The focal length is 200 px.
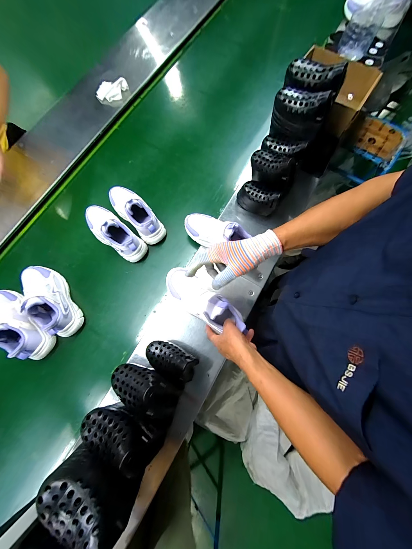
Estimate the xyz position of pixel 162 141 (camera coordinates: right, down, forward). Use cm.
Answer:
(-17.1, -52.3, 78.3)

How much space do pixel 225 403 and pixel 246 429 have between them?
0.194m

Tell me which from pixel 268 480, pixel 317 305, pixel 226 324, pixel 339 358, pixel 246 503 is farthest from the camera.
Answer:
pixel 246 503

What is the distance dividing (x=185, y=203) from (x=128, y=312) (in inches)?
16.23

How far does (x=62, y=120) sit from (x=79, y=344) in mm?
785

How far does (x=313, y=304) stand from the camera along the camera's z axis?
30.7 centimetres

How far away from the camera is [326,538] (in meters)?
1.200

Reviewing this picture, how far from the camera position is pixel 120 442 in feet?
1.121

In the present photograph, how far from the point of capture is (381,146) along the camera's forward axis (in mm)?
903

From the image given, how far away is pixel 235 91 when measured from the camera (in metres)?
0.905

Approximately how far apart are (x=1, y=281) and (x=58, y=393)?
1.340 feet

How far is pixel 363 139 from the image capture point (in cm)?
92.2

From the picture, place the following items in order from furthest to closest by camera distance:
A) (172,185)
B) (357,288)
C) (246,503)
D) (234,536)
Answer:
(246,503), (234,536), (172,185), (357,288)

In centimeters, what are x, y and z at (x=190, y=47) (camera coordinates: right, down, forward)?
(-7.0, -101.2, 88.8)

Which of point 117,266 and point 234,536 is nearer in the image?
point 117,266

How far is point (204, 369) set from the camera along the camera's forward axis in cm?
56.2

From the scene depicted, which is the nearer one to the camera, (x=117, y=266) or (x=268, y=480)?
(x=117, y=266)

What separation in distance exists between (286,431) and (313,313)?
0.190 meters

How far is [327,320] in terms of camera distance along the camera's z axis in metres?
0.267

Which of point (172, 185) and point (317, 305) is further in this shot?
point (172, 185)

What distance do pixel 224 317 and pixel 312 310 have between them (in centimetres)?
24.1

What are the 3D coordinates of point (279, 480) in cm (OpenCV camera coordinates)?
(33.2, 93.4, 90.2)

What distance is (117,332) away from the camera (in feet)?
1.991
